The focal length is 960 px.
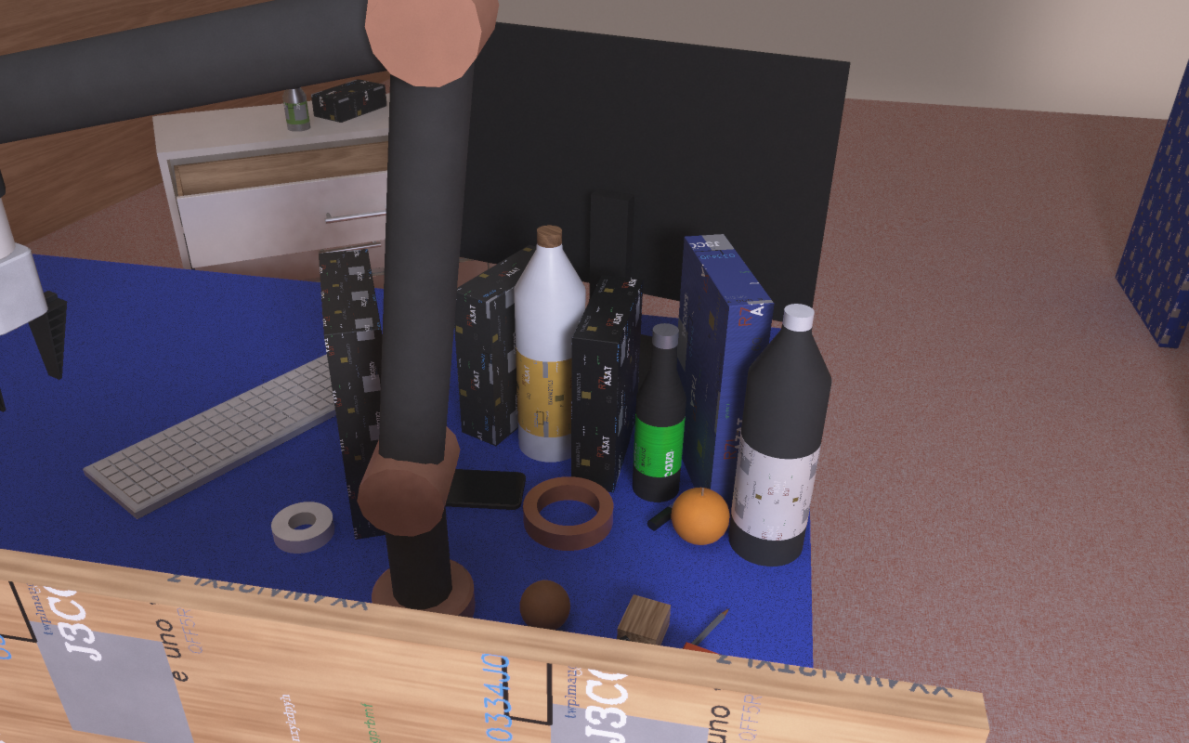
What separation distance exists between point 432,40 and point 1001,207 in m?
3.698

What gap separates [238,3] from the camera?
13.644ft

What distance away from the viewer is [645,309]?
3.110m

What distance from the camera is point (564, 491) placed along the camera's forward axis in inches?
47.12

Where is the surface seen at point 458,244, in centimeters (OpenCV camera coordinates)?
(-11.3, -10.6, 80.2)

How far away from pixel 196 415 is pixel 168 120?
1.055 metres

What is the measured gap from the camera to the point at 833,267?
3.403 meters

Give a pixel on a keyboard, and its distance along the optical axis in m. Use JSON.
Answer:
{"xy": [215, 440], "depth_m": 1.274}

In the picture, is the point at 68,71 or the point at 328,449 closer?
the point at 68,71

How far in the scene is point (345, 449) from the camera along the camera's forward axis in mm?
1067

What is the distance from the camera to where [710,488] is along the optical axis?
1.156m

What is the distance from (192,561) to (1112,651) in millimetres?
1741

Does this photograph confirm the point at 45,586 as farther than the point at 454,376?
No

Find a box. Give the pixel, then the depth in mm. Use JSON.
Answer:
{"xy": [353, 365], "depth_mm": 1015}

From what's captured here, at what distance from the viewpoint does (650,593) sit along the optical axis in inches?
42.17

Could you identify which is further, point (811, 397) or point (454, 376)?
point (454, 376)

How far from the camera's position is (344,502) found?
1.193 metres

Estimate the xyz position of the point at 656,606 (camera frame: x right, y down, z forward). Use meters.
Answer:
(0.065, 0.247, 1.015)

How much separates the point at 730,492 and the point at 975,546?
125.9cm
